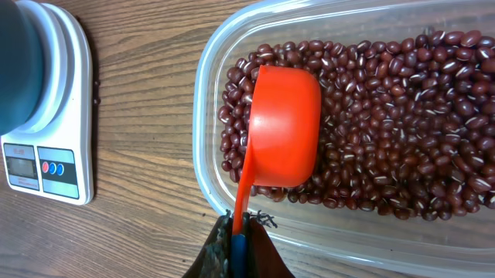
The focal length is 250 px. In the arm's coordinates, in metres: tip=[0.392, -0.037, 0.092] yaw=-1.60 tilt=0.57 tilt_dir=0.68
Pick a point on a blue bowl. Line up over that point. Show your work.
Blue bowl: pixel (21, 54)
Spot straight below the gripper: (297, 183)
Offset right in the image ~ -0.232 m
Offset up in the image ~ 0.106 m
Image right, in the arm's axes = (cos(yaw), sin(yaw)) = (cos(-1.60), sin(-1.60)) = (-0.029, -1.000)
Image up, in the arm's axes = (-sin(yaw), cos(yaw)) = (1.000, -0.029)
Move = offset right * image right + offset up * image up = -0.232 * (-0.029, -1.000) + 0.106 * (1.000, -0.029) = (0.113, 0.229) m
Target = tip + move = (0.392, -0.037) + (0.113, 0.229) = (0.505, 0.192) m
Distance to move = sqrt(0.113**2 + 0.229**2) = 0.255 m
Lined up before the move (within 0.02 m)? 0.255 >= 0.02, so no
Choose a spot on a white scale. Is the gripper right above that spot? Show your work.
White scale: pixel (45, 147)
Spot straight below the gripper: (297, 183)
Offset right in the image ~ -0.281 m
Offset up in the image ~ 0.021 m
Image right, in the arm's axes = (cos(yaw), sin(yaw)) = (cos(-1.60), sin(-1.60)) = (-0.029, -1.000)
Image up, in the arm's axes = (-sin(yaw), cos(yaw)) = (1.000, -0.029)
Move = offset right * image right + offset up * image up = -0.281 * (-0.029, -1.000) + 0.021 * (1.000, -0.029) = (0.029, 0.280) m
Target = tip + move = (0.392, -0.037) + (0.029, 0.280) = (0.421, 0.243) m
Distance to move = sqrt(0.029**2 + 0.280**2) = 0.281 m
Lined up (within 0.02 m)? 0.281 >= 0.02, so no
